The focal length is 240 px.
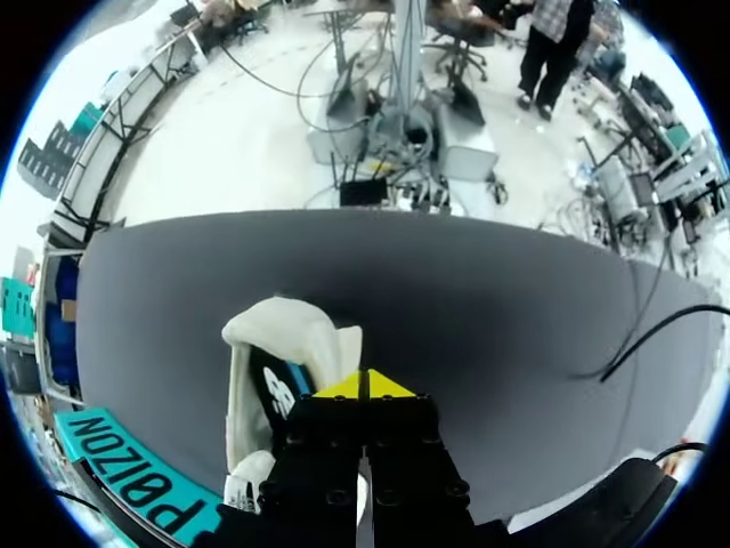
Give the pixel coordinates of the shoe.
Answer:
(280, 365)

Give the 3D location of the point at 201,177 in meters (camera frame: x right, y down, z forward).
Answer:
(-1.083, -0.675, 1.206)

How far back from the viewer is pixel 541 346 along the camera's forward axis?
0.209 metres

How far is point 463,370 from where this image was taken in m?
0.210

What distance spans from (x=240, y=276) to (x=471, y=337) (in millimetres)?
251

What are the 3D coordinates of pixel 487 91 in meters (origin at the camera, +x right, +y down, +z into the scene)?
(0.924, -1.434, 1.237)

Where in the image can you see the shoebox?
(127,485)

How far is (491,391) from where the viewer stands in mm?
204

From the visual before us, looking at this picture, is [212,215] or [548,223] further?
[548,223]

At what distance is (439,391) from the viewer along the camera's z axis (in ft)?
0.682

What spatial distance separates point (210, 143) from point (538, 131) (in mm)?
2385

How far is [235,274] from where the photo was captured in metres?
0.241

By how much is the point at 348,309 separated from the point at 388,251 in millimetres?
69

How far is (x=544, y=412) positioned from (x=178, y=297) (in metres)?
0.471

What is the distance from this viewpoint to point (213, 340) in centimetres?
22.8

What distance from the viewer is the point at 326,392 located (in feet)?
0.301

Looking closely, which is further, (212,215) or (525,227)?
(212,215)

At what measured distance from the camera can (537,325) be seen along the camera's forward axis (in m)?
0.214

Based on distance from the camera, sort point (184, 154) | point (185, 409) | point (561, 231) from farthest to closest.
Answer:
point (184, 154) → point (561, 231) → point (185, 409)
